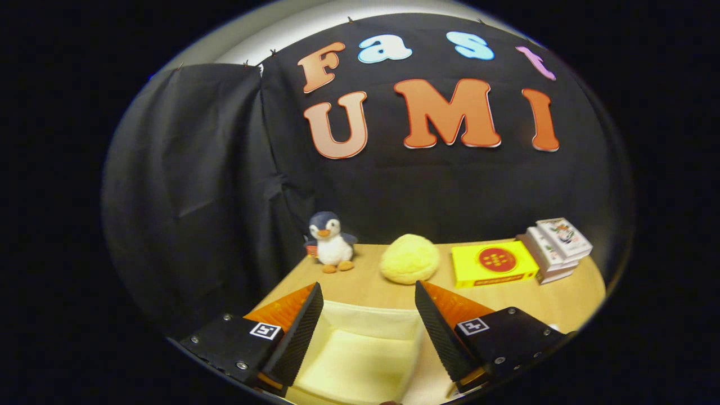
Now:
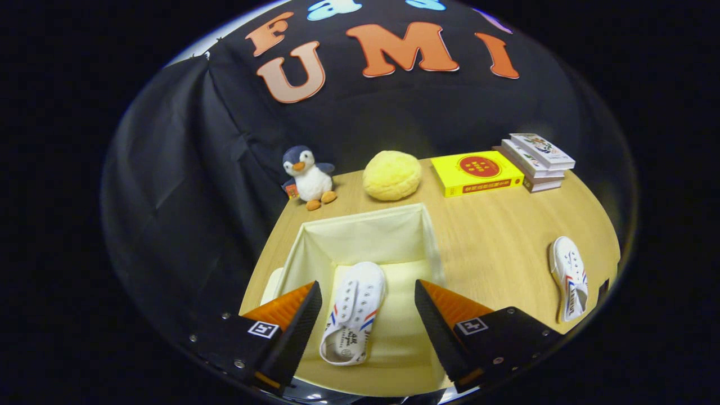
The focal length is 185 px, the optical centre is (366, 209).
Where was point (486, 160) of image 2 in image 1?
[506, 252]
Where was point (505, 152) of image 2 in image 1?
[527, 242]
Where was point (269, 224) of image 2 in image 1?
[284, 268]
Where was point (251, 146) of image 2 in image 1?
[285, 190]
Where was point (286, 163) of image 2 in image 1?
[312, 226]
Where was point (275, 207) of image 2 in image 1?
[293, 255]
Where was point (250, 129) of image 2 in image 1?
[287, 172]
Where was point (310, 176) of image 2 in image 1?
[332, 243]
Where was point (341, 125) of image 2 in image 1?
[375, 194]
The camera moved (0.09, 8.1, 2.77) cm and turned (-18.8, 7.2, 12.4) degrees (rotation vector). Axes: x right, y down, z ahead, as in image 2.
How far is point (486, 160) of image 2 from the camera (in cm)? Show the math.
Match in image 1: (506, 252)
Lens distortion: too large to triangulate
Depth ≈ 49.8 cm
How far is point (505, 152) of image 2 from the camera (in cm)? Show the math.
Match in image 1: (527, 242)
Lens distortion: too large to triangulate
Depth ≈ 50.3 cm
